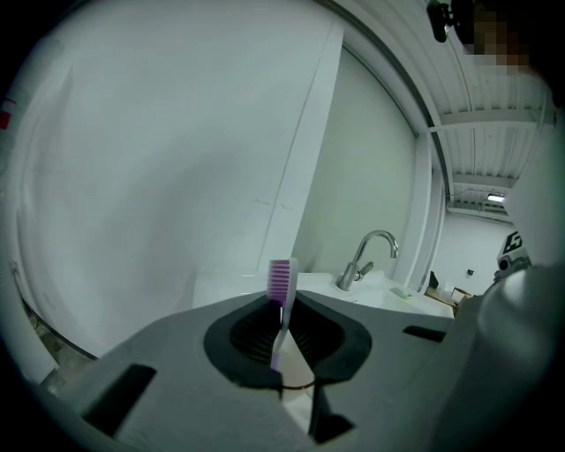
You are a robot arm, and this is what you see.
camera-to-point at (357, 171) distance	67 cm
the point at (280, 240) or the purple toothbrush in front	the purple toothbrush
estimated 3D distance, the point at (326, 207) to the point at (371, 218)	42 cm
